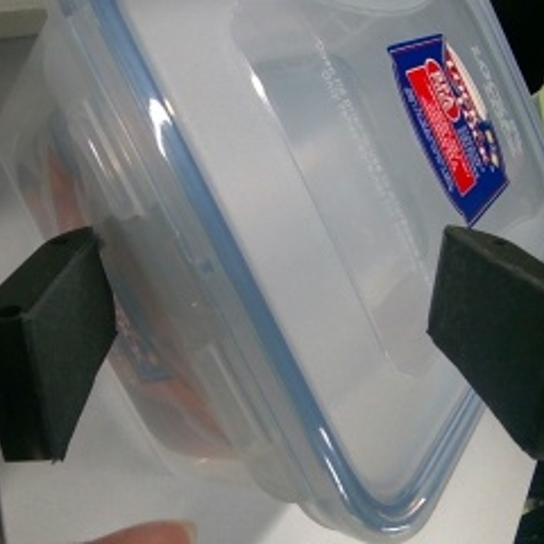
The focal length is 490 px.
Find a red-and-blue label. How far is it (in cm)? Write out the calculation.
Pixel: (438, 94)
Edge pixels: (417, 40), (487, 208)
Apparent size = √((487 - 417)² + (208 - 40)²) = 182 px
Physical size ≈ 4.7 cm
Distance from the camera = focal length · physical size / apparent size = 490 · 4.7 / 182 = 12.7 cm
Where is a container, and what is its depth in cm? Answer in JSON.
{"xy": [270, 134], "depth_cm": 8.0}
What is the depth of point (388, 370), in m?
0.09
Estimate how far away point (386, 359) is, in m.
0.09
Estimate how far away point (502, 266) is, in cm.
7.5
